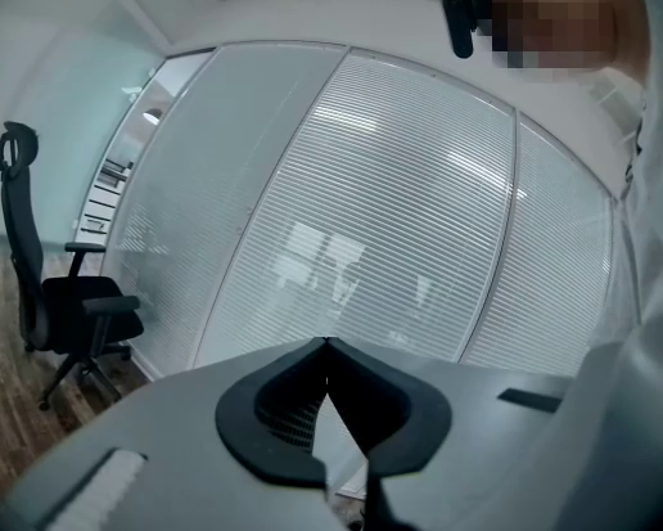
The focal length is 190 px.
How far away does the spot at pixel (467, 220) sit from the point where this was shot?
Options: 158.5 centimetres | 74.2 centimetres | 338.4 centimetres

74.2 centimetres

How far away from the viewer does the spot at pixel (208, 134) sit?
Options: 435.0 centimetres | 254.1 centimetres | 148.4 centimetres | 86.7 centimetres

86.7 centimetres

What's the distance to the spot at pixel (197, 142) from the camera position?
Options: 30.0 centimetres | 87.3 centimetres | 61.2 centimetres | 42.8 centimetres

87.3 centimetres

